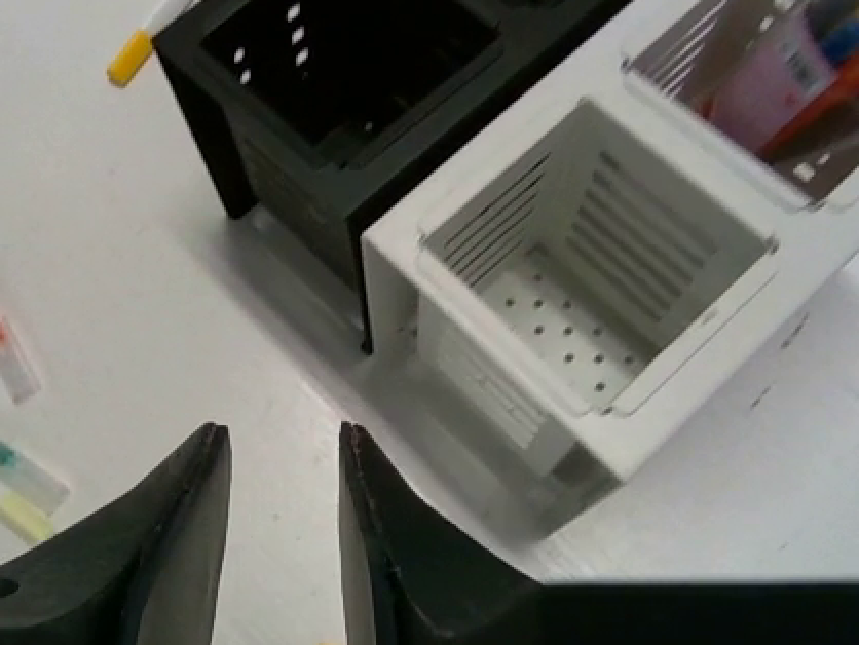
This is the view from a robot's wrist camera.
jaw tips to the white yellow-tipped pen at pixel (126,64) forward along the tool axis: 12.7 inches
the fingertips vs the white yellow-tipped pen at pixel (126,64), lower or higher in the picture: Lower
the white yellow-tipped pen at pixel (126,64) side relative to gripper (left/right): Left
